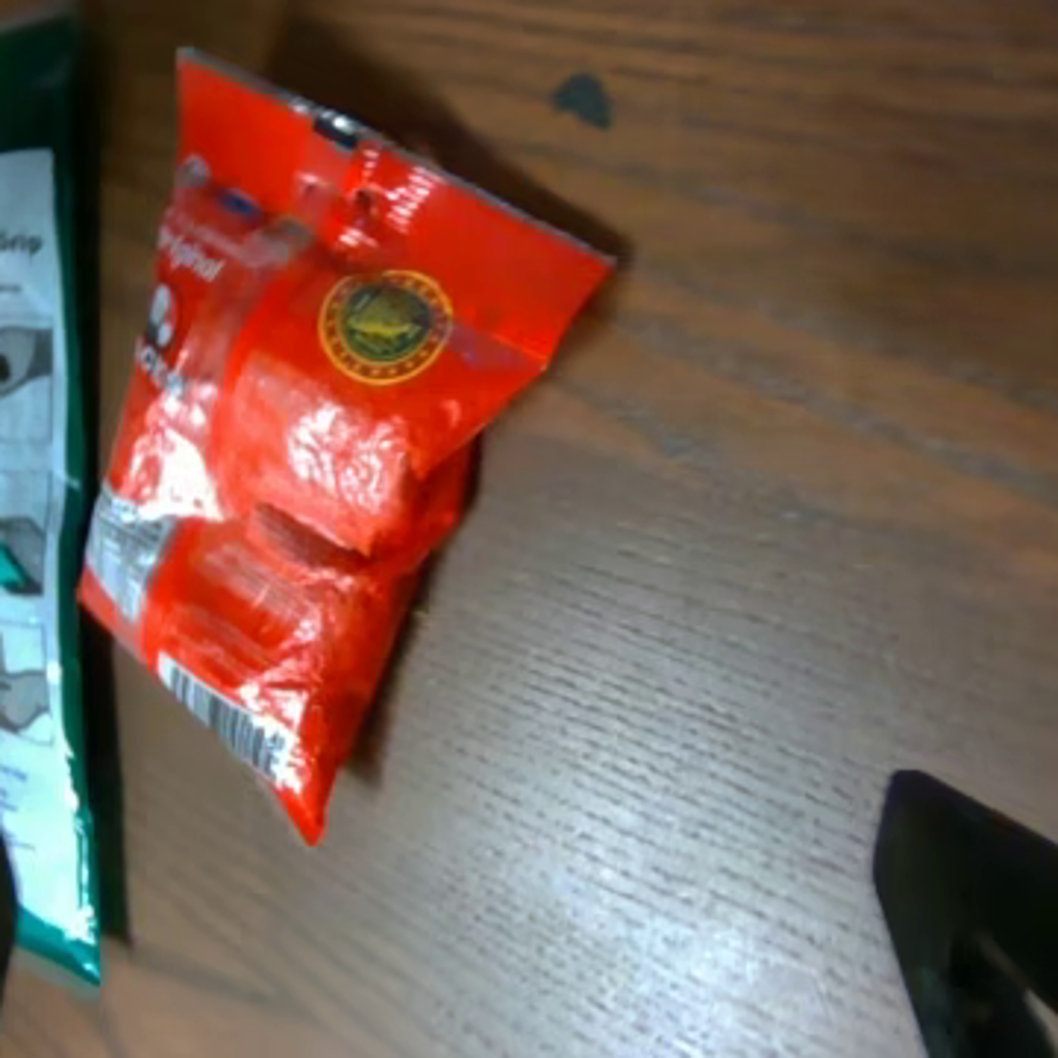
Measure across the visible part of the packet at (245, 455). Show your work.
Real span ≈ 14.2 cm
Opposite edges: (141, 660), (400, 152)
Span in pixels = √((400 - 141)² + (660 - 152)²) = 570 px
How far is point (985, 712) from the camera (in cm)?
18.0
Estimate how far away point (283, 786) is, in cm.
23.9
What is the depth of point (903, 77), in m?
0.177
